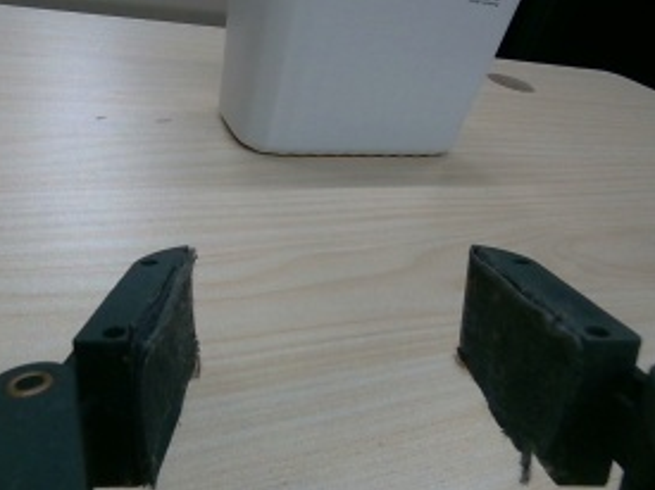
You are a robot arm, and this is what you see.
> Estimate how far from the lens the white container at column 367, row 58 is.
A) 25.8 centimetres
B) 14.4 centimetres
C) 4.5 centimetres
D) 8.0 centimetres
A
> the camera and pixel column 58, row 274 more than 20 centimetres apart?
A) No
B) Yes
A
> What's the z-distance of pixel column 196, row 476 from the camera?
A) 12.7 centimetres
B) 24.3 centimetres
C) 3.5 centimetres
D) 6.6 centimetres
A
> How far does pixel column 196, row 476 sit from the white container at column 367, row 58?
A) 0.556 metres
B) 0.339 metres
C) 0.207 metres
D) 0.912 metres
C
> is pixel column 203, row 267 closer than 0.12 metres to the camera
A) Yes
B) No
B
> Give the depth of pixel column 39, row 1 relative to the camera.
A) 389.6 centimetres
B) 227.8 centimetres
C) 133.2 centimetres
C
